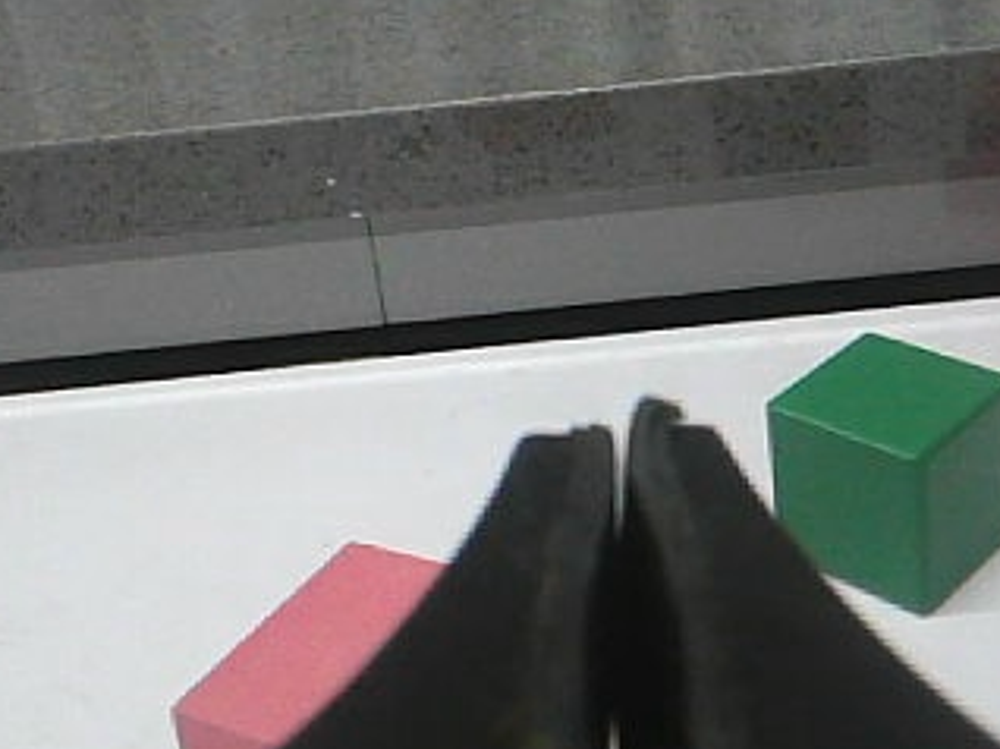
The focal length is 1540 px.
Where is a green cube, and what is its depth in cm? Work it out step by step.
Location: (897, 432)
Opposite edges: (889, 340), (897, 601)
Size in the image = sqrt((897 - 889)^2 + (601 - 340)^2) = 261 px
Physical size: about 7.1 cm
Depth = focal length * physical size / size in the image = 1540 * 7.1 / 261 = 41.9 cm
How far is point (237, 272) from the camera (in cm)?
56.4
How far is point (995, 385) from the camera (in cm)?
41.3
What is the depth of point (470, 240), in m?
0.560
